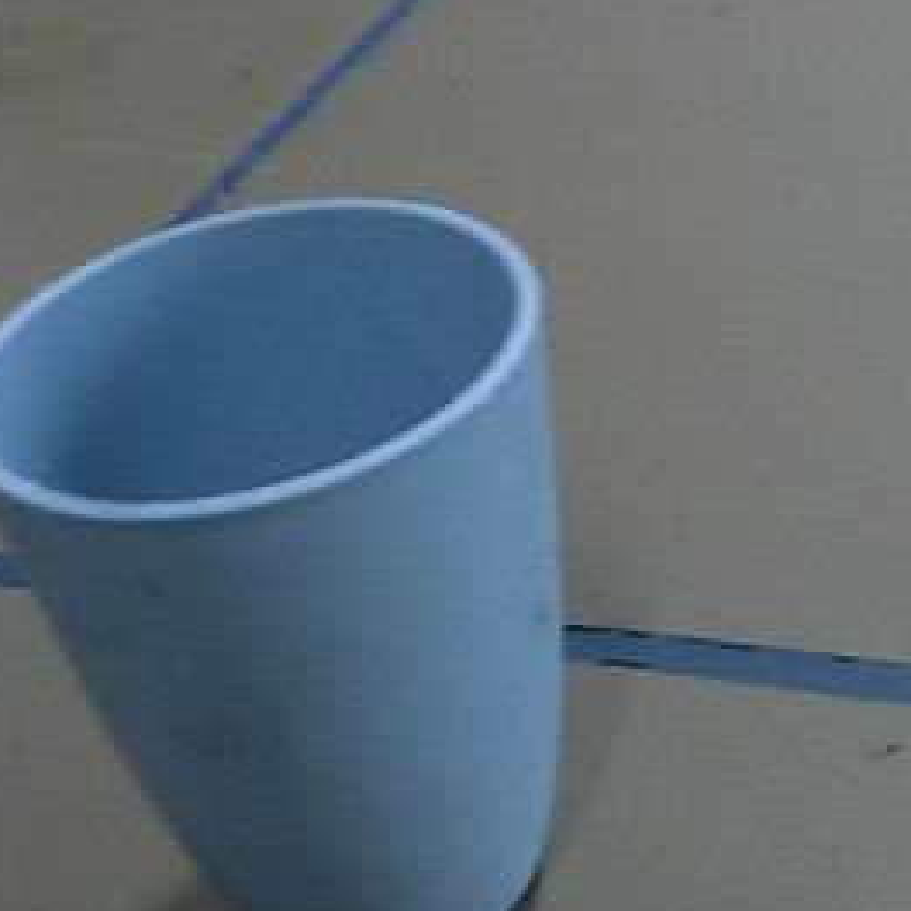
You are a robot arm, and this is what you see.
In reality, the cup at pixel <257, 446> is 6.9 centimeters wide.
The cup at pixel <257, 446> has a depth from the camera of 26.0 centimeters.
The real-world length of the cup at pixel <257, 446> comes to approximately 11.8 centimeters.
